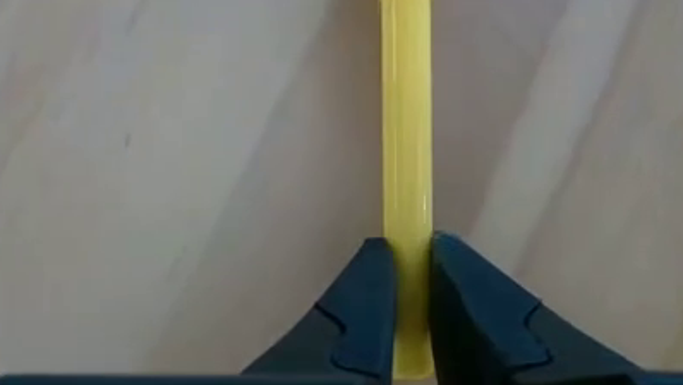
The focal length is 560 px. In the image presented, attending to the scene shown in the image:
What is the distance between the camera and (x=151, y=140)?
0.10 m

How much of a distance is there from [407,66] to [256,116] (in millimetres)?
27

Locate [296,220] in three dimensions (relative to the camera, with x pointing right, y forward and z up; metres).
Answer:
(-0.008, 0.094, -0.005)

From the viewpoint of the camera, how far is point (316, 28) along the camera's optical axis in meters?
0.10

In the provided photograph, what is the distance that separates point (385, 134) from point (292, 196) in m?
0.02

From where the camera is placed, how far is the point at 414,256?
0.289 ft

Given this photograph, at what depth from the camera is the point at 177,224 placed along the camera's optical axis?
0.312 feet

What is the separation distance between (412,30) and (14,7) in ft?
0.23

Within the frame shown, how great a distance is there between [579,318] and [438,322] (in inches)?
0.91

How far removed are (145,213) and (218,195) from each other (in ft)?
0.04

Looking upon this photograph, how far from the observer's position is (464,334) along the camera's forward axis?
77mm

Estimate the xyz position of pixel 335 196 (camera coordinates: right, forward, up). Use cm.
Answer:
(-0.1, 9.4, -0.1)

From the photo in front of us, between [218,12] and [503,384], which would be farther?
[218,12]

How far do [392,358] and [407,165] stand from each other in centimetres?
3.5

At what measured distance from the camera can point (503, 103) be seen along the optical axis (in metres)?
0.09

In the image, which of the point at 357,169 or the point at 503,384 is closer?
the point at 503,384

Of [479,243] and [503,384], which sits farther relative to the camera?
[479,243]

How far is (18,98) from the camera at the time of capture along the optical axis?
0.10 m

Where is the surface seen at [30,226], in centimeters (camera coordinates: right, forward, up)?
(-5.3, 9.5, -0.6)

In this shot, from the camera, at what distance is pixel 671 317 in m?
0.09

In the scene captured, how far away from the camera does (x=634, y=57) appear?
0.09 meters
